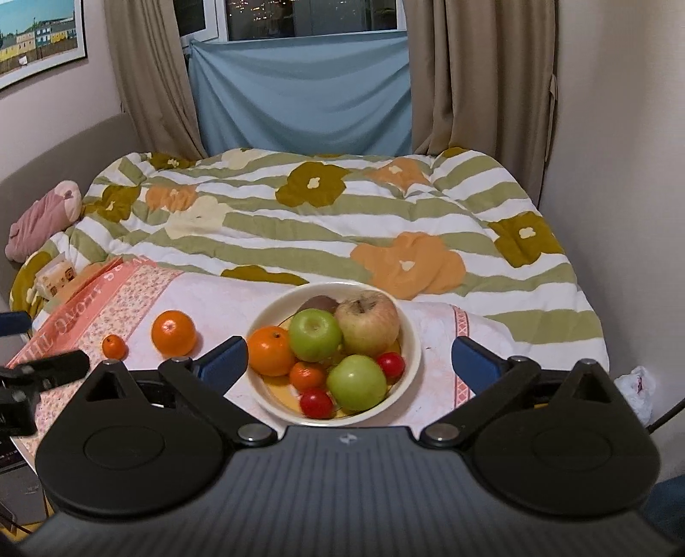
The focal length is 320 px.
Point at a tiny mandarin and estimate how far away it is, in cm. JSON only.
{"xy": [114, 346], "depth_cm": 34.8}
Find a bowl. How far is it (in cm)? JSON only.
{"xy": [409, 339], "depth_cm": 34.9}
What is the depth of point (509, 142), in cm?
120.6
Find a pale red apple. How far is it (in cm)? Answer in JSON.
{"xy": [368, 322], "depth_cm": 32.2}
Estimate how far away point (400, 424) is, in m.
0.294
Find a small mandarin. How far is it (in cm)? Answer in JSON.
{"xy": [307, 374], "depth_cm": 31.1}
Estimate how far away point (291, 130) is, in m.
1.528
